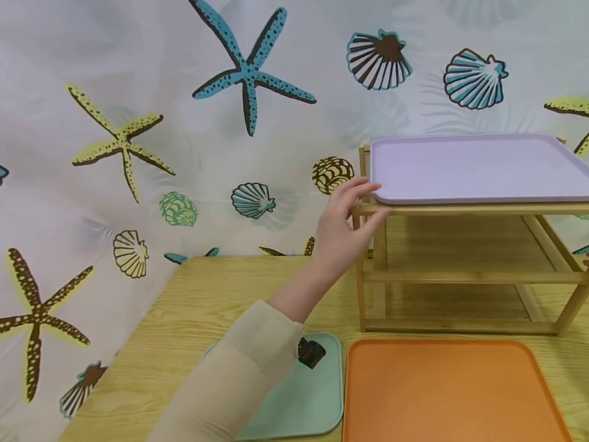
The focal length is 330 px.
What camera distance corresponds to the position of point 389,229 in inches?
22.97

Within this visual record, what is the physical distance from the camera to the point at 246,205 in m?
0.70

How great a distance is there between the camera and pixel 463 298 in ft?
1.90

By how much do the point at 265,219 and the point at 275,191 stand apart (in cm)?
9.1

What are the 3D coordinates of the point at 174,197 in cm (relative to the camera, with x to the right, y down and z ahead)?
(-25.0, -5.7, 74.8)

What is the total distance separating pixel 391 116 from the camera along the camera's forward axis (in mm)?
531

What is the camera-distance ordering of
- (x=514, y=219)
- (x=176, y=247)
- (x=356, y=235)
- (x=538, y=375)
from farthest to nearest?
(x=176, y=247) → (x=514, y=219) → (x=538, y=375) → (x=356, y=235)

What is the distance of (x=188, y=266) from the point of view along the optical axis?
838 mm

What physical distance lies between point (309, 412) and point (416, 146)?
0.48 m

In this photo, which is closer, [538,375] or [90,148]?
[538,375]

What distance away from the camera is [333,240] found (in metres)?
0.37

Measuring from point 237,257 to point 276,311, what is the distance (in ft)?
1.61

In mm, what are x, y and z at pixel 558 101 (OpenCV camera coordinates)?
(418, -212, 455)

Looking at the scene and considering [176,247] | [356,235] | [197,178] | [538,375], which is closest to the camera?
[356,235]

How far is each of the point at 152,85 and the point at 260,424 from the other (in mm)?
610

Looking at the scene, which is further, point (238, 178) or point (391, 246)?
point (238, 178)

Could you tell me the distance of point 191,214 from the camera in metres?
0.77

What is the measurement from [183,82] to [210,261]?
0.45 m

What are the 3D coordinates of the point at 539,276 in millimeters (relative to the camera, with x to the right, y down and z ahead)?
(363, 93, 432)

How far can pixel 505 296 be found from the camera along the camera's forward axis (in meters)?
0.57

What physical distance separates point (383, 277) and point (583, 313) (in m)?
0.40

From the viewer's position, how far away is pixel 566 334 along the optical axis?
487 mm

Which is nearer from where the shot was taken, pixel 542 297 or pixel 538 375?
pixel 538 375
